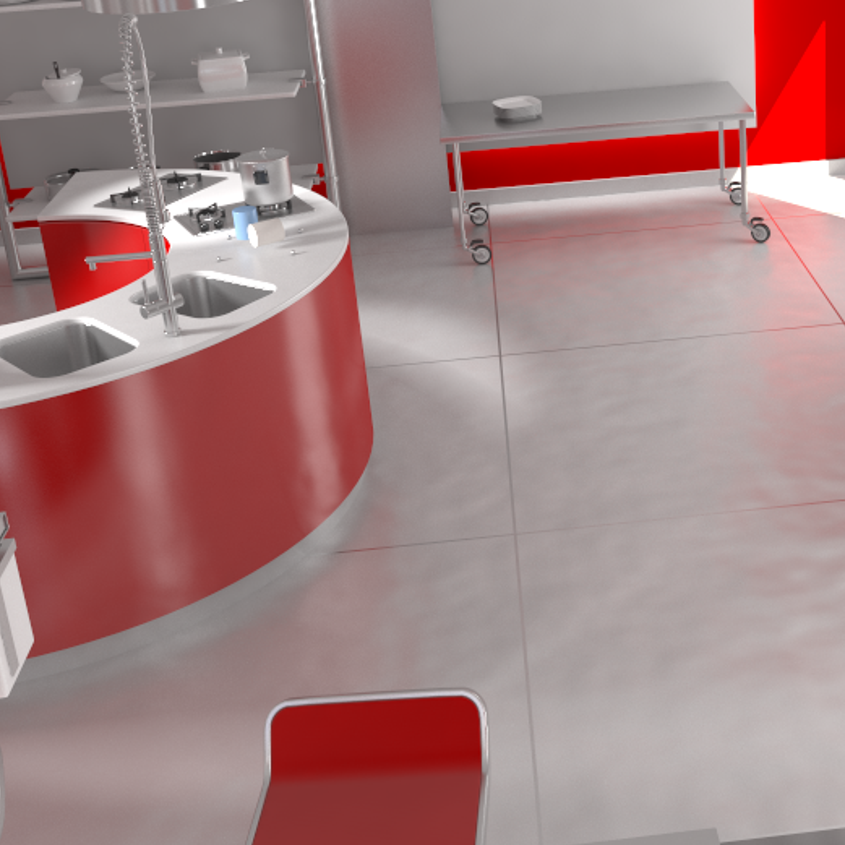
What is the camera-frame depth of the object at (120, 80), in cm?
725.0
